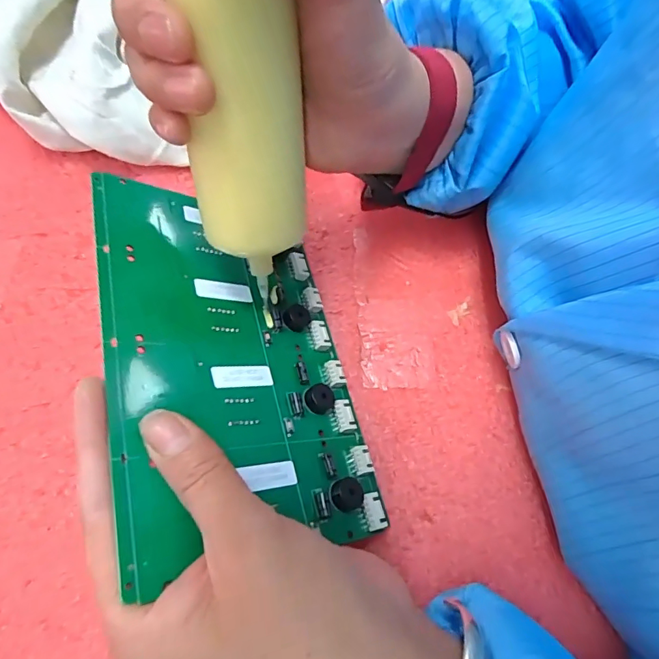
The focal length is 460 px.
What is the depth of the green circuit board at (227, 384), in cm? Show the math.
Opposite edges: (105, 172), (141, 604)
Physical span: about 19.9 cm
Span in pixels = sqrt((141 - 105)^2 + (604 - 172)^2) = 433 px
Depth = focal length * physical span / span in pixels = 460 * 19.9 / 433 = 21.1 cm
